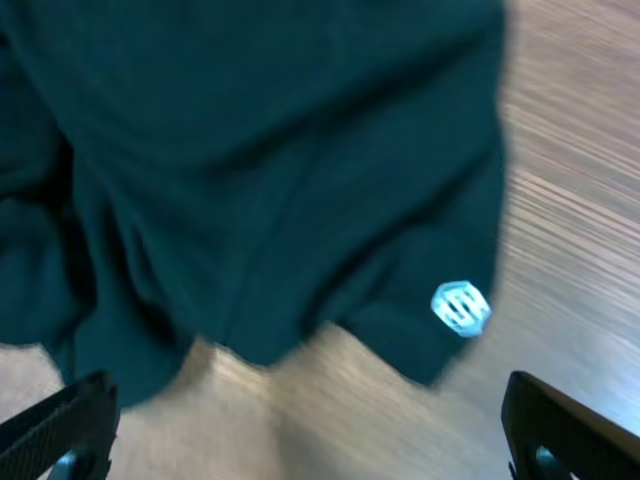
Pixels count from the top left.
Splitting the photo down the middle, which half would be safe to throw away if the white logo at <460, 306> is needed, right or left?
Left.
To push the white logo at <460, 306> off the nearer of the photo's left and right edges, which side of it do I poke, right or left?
Left.
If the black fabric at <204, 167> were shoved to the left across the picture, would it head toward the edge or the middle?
The edge.
